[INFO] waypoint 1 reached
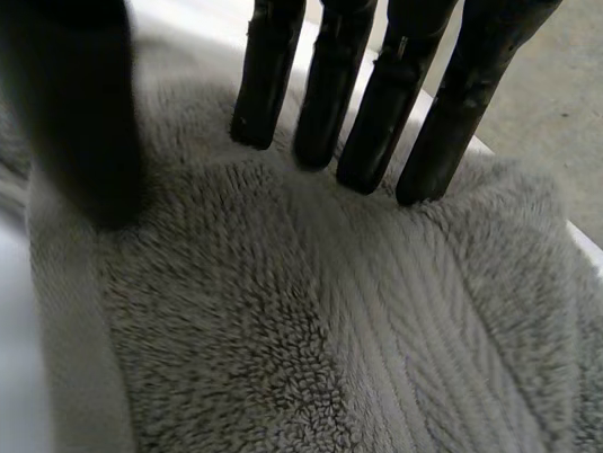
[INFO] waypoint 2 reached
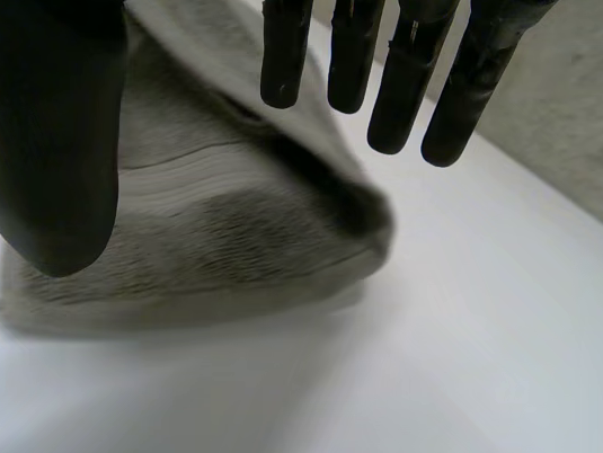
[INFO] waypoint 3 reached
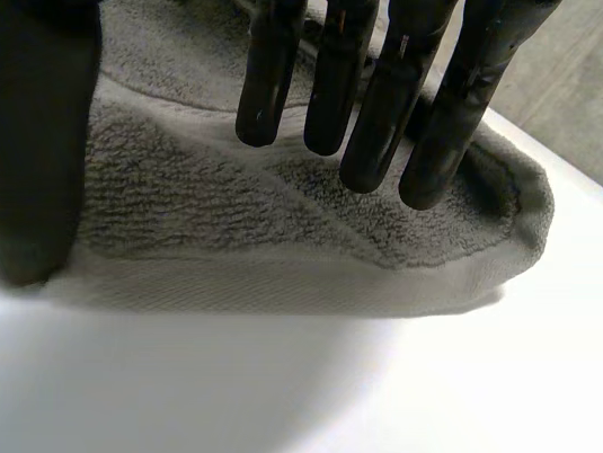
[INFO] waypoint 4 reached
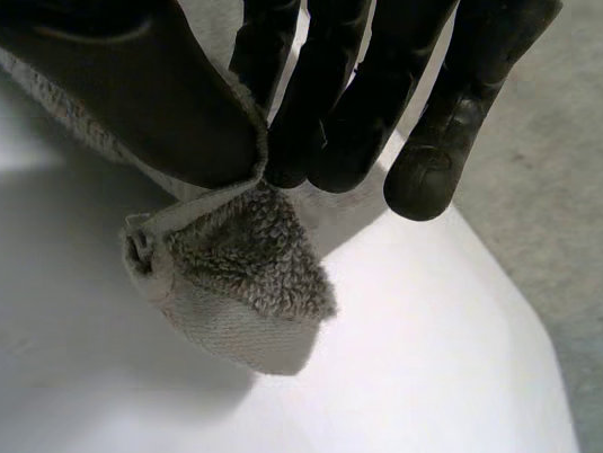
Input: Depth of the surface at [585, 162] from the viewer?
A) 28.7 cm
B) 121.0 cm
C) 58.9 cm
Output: C
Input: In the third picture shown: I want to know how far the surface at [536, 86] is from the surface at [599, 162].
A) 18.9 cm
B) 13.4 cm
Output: B
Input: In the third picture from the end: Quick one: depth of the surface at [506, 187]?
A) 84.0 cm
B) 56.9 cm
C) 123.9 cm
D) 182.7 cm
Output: B
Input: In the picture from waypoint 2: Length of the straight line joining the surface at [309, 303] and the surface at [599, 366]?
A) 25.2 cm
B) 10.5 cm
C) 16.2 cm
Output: A
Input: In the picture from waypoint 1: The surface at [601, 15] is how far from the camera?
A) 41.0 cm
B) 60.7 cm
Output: B
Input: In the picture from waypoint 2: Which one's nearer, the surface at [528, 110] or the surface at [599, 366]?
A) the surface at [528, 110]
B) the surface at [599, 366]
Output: B
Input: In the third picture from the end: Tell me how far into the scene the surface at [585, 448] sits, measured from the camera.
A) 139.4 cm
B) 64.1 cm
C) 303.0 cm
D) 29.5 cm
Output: D
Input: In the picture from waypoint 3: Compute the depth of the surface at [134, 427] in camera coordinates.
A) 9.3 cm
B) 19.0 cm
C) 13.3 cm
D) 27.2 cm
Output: C
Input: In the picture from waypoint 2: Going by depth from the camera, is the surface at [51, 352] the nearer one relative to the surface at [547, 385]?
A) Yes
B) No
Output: A
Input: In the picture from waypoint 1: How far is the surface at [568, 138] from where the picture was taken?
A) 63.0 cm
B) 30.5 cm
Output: A
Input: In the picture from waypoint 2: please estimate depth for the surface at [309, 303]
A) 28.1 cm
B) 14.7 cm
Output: A
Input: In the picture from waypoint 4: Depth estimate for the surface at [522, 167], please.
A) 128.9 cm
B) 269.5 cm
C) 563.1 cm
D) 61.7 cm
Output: D
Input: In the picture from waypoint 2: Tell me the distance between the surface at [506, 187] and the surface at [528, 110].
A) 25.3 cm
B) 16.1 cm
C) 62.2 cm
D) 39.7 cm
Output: B
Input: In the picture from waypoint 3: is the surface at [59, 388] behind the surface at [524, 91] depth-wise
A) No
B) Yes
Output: A
